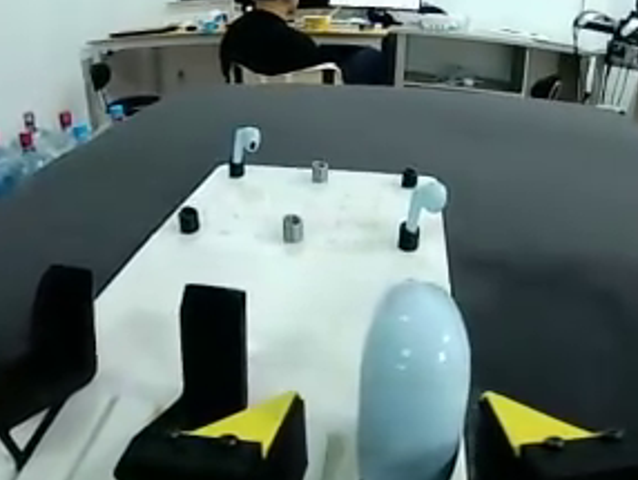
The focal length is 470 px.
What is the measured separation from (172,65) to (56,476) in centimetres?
292.3

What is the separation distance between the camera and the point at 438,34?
202.1 cm

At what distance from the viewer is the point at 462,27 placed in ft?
6.70

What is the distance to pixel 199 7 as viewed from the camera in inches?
105.96

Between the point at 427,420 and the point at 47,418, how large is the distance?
130 millimetres

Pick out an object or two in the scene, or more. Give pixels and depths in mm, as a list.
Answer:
- outer stand [63,333]: 143 mm

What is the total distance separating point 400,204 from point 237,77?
1.52 m

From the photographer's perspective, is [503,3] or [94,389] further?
[503,3]

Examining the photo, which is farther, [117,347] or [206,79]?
[206,79]

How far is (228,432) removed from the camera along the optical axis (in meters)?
0.09

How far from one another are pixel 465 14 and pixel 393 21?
1.993 feet

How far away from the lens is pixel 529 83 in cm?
213.4

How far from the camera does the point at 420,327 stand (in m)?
0.09

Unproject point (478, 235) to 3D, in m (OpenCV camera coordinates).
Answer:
(0.092, -0.002, 0.261)

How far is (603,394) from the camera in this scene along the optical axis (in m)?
0.15

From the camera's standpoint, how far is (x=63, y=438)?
13.1cm

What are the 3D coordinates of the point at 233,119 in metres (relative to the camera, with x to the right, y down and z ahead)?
(-0.094, -0.128, 0.489)

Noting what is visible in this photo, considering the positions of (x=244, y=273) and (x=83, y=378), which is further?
(x=244, y=273)
